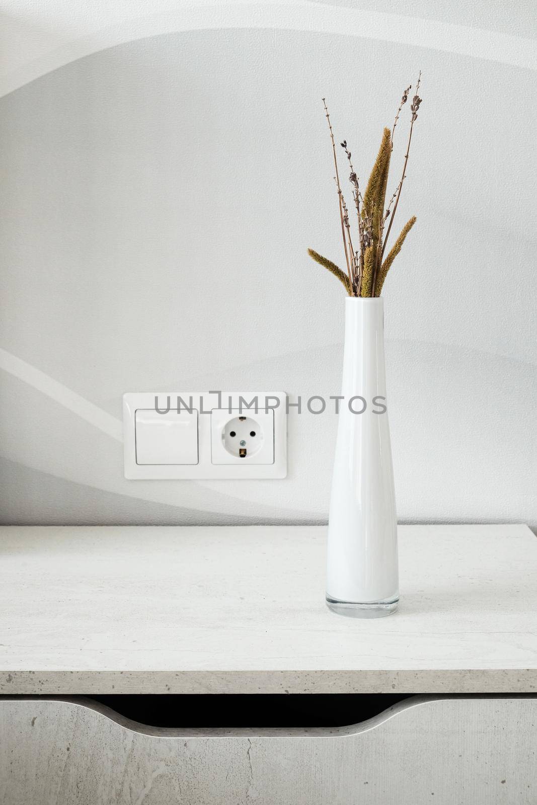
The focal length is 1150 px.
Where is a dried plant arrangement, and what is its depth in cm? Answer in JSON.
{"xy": [370, 213], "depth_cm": 91.6}
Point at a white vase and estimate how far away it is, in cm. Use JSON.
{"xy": [362, 476], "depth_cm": 94.8}
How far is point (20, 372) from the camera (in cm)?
119.5
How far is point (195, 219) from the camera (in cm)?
116.8
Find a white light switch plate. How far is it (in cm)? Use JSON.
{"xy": [204, 434], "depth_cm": 119.6}
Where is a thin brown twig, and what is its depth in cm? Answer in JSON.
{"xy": [339, 195], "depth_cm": 97.0}
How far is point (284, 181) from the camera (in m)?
1.16
